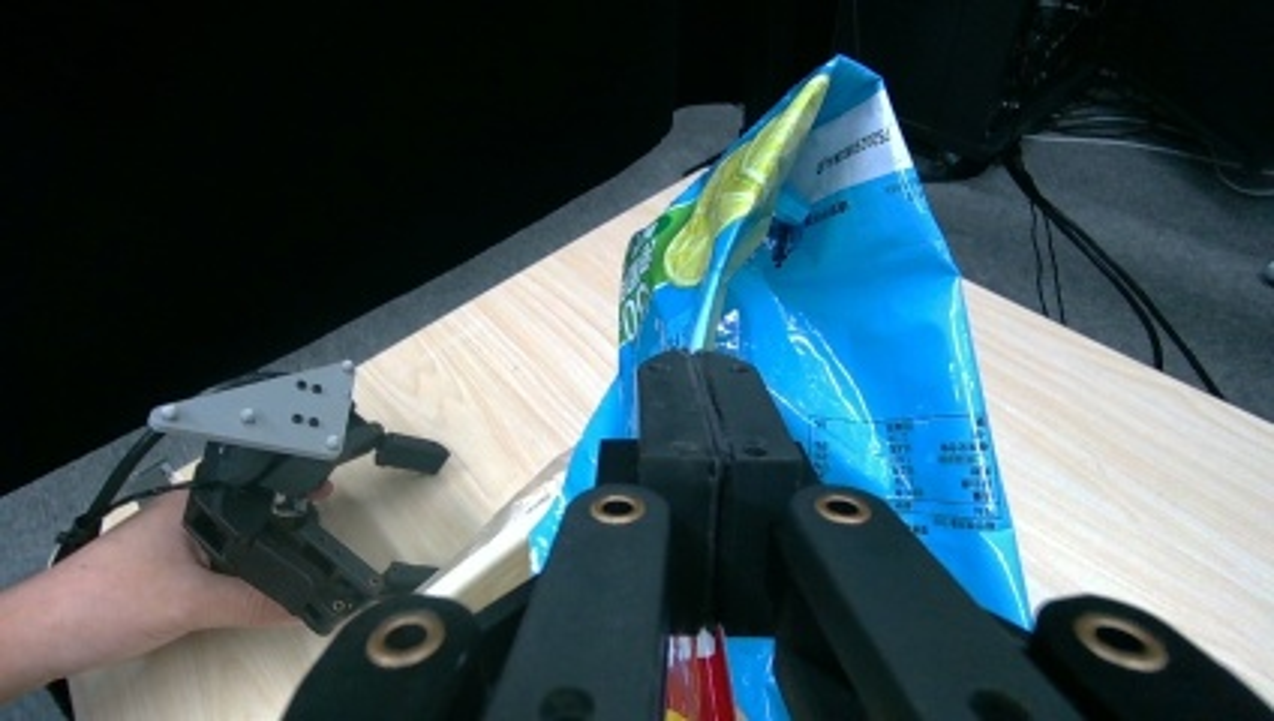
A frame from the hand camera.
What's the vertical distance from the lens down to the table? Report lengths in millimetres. About 340mm
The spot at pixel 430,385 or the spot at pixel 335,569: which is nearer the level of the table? The spot at pixel 430,385
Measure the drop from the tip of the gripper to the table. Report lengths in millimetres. About 254mm
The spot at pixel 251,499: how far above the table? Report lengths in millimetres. About 93mm
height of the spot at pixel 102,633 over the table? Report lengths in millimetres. About 67mm
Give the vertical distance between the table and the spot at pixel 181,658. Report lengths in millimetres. About 0mm
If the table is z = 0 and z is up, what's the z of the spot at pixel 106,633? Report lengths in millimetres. About 66mm
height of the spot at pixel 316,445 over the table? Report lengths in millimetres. About 122mm
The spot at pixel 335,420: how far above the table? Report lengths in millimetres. About 117mm
